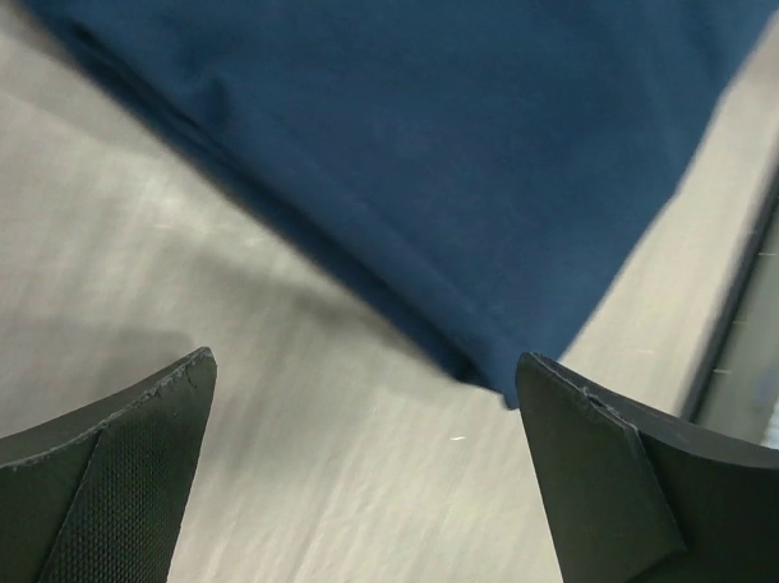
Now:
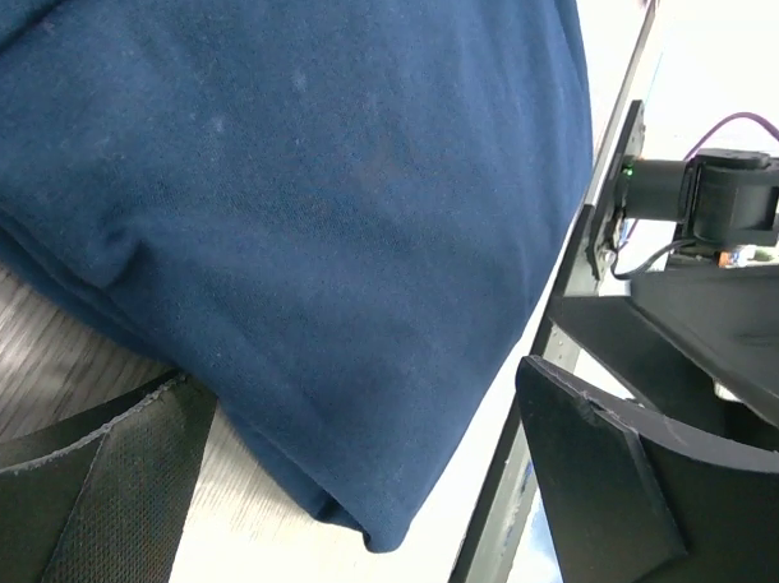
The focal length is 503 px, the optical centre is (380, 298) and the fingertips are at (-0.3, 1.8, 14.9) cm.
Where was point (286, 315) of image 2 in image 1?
[358, 146]
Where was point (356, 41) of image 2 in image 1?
out of view
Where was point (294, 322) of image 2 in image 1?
[367, 152]
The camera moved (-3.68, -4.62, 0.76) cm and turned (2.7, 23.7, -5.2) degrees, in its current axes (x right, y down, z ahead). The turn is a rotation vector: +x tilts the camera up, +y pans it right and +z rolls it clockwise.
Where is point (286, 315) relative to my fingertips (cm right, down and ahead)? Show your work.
Same point in image 1: (358, 146)
Lens distortion: small
Without the rotation = (358, 146) rotated by (-2.7, -23.7, 5.2) degrees = (150, 146)
Shift in y = 146 - 315 = -169 px
Pixels from centre = 146 - 298 = -152 px
Depth = (focal length × move down - pixels from centre × move ahead) / shift = (503 × (-4.62) - (-152) × 0.76) / (-169) = (-2323.86 - (-115.52)) / (-169) = -2208.34 / (-169) = 13.1 cm
Right of the camera = (x - centre x) × depth / focal length = (286 - 380) × 13.1 / 503 = -2.4 cm
Down from the camera = (y - centre y) × depth / focal length = (315 - 298) × 13.1 / 503 = 0.4 cm
From the fingertips = (right, down, depth) - fingertips = (-2.4, 0.4, 13.1) - (-0.3, 1.8, 14.9) = (-2.1, -1.4, -1.8) cm
Between the fingers? no
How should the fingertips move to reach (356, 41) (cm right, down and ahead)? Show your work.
Same point in image 1: out of view, so can't triangulate
Depth ≈ 14.0 cm
Right of the camera = (x - centre x) × depth / focal length = (356 - 380) × 14.0 / 503 = -0.7 cm
Down from the camera = (y - centre y) × depth / focal length = (41 - 298) × 14.0 / 503 = -7.2 cm
From the fingertips = (right, down, depth) - fingertips = (-0.7, -7.2, 14.0) - (-0.3, 1.8, 14.9) = (-0.4, -9.0, -0.9) cm
Between the fingers? no
